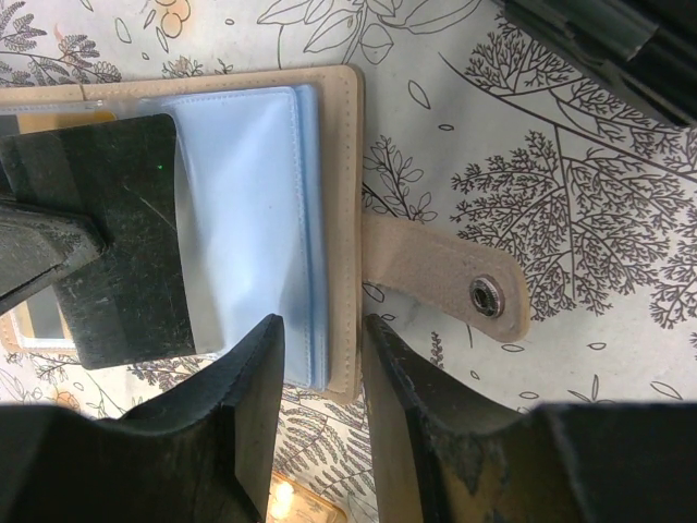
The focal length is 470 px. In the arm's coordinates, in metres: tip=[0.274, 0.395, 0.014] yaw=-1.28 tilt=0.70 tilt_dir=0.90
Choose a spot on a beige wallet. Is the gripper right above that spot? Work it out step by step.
Beige wallet: pixel (386, 251)
Where the gripper would land: (322, 324)
Gap right in the picture ≈ 0.018 m
Gap up in the picture ≈ 0.026 m
Picture right, in the arm's axes = (cos(yaw), sin(yaw)) = (cos(-1.28), sin(-1.28)) = (0.287, -0.958)
Picture up, in the arm's axes = (-sin(yaw), cos(yaw)) = (0.958, 0.287)
Move = gap right × picture right + gap up × picture up = 0.018 × (0.287, -0.958) + 0.026 × (0.958, 0.287) = (0.030, -0.010) m
New position = tip + move = (0.274, 0.395) + (0.030, -0.010) = (0.304, 0.385) m
Length of the move = √(0.030² + (-0.010)²) = 0.032 m
Lined up (within 0.02 m)? 0.032 ≥ 0.02, so no
